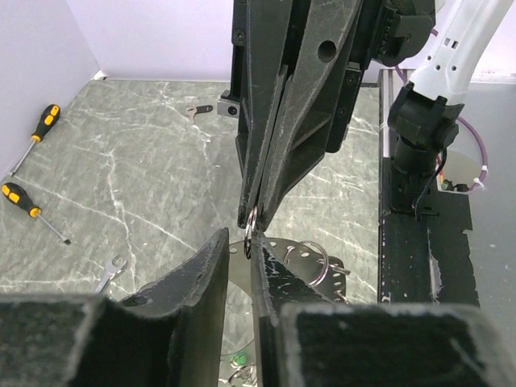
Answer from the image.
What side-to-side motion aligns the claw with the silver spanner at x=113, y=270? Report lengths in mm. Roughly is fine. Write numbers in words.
Two hundred four millimetres left.
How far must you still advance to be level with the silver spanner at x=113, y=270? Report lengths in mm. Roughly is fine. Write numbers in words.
One hundred fifty-seven millimetres.
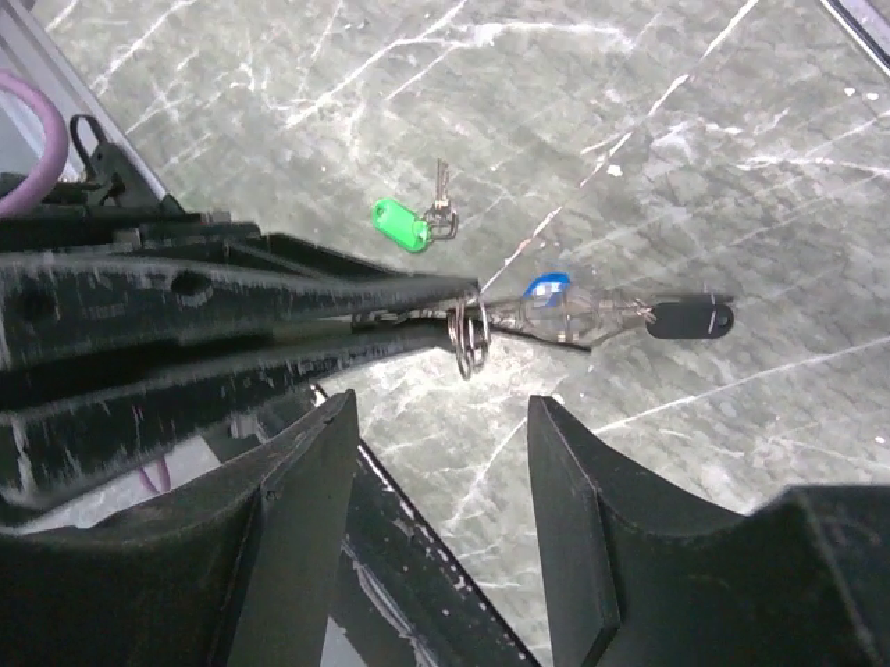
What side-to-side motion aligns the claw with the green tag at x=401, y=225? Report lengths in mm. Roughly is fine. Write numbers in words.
Forty millimetres left.
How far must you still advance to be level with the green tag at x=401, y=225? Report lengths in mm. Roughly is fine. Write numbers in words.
Two hundred thirty-six millimetres.
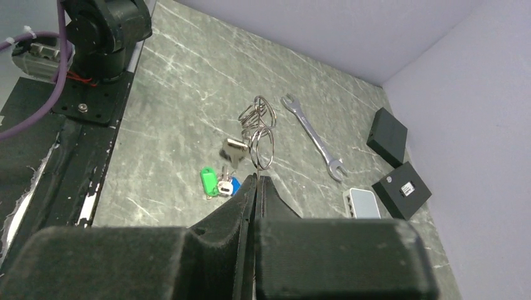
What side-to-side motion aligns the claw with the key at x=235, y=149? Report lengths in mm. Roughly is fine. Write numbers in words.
Fifty-five millimetres left.
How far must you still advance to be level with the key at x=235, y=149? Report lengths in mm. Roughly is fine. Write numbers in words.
Two hundred fifteen millimetres.
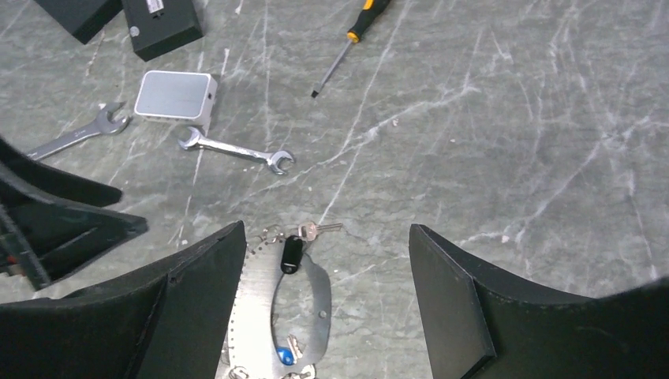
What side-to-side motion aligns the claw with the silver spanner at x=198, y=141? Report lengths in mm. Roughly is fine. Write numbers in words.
One hundred ninety-three millimetres left.
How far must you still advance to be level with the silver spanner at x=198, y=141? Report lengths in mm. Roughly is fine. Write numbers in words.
Two hundred seventy-two millimetres.
